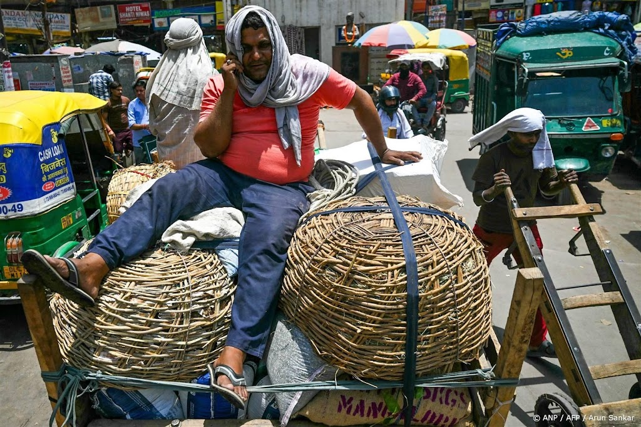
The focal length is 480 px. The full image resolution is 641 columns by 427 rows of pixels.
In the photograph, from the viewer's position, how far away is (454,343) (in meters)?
1.65

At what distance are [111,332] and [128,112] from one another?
5.81m

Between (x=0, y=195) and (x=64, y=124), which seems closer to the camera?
(x=0, y=195)

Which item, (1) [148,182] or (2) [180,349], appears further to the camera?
(1) [148,182]

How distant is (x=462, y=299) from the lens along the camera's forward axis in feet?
5.35

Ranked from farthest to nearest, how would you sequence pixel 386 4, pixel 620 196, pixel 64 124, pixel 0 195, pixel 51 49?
1. pixel 386 4
2. pixel 51 49
3. pixel 620 196
4. pixel 64 124
5. pixel 0 195

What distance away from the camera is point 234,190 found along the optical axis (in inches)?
86.9

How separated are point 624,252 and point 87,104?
633cm

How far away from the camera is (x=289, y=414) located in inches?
68.1

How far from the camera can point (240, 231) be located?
2025 mm

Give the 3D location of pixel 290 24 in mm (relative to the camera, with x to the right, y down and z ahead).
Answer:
(-1375, -8773, 22125)

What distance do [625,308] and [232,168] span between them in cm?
203

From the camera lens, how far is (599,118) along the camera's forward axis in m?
6.67

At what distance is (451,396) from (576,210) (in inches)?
50.5

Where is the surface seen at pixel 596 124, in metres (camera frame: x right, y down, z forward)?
(3.81, -1.23, 6.61)

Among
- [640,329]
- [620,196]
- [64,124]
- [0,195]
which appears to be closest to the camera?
[640,329]

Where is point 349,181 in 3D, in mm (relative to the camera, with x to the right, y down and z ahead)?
(145, -159, 2383)

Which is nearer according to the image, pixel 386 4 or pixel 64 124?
pixel 64 124

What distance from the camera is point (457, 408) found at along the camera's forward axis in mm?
1796

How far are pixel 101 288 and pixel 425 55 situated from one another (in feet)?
41.4

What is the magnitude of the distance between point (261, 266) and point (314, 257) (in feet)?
0.78

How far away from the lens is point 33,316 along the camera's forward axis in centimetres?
167

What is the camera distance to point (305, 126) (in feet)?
7.66
